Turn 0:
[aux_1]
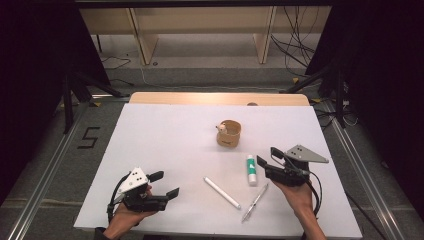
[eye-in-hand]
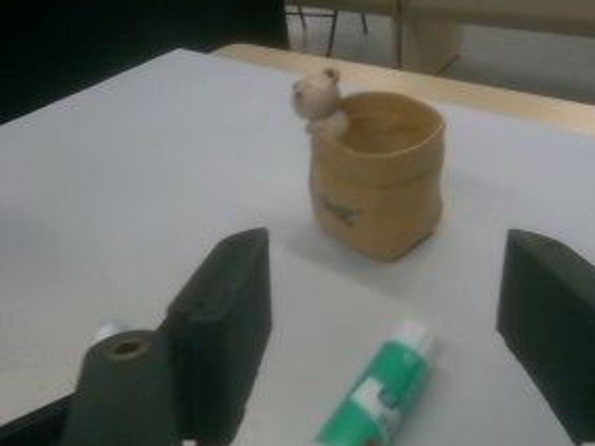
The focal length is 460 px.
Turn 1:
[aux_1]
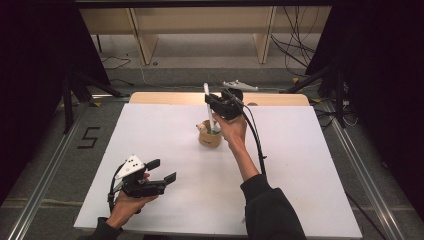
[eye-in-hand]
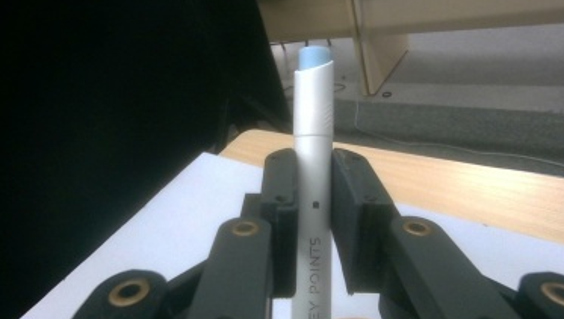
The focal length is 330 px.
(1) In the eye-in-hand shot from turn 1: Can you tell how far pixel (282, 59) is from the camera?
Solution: ~2416 millimetres.
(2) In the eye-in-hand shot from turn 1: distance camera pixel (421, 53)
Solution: ~1951 millimetres.
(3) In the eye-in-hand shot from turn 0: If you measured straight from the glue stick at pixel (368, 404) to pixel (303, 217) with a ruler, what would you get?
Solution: ~163 millimetres.
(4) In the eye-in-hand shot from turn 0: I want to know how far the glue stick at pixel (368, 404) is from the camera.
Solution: ~181 millimetres.
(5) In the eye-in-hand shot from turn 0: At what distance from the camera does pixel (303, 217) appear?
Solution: ~322 millimetres.
